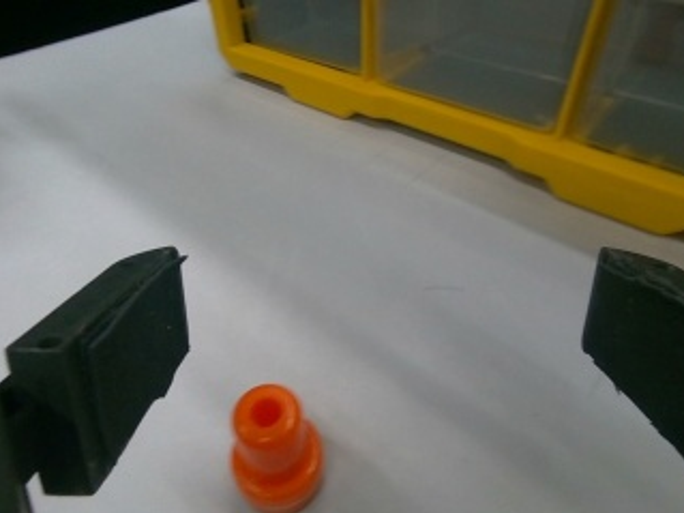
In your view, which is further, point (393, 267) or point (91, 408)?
point (393, 267)

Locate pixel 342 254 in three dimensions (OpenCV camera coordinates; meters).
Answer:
(0.000, -0.001, 0.213)

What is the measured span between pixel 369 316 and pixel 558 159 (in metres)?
0.123

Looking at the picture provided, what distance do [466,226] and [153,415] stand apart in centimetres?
15.6

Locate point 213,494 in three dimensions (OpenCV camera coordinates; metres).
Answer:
(-0.038, 0.071, 0.138)

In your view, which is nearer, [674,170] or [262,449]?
[262,449]

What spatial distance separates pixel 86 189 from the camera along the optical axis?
25.9cm

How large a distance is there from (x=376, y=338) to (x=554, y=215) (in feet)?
0.377

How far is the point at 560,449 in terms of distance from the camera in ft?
0.471

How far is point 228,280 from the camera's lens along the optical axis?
0.667 ft

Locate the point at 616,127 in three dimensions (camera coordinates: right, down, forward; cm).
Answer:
(12.5, -5.8, 20.9)

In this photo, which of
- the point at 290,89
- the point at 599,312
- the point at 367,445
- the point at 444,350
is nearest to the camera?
the point at 599,312

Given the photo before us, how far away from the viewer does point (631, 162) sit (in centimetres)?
21.1

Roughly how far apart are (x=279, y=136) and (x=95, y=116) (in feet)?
0.451

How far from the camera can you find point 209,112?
0.323 meters

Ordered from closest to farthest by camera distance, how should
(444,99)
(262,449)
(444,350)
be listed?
(262,449)
(444,350)
(444,99)

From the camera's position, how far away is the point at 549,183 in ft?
0.764

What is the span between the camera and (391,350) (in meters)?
0.173

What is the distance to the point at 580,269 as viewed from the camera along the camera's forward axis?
0.200m

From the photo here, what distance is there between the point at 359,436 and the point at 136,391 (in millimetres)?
90

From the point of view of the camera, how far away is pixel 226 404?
0.523ft
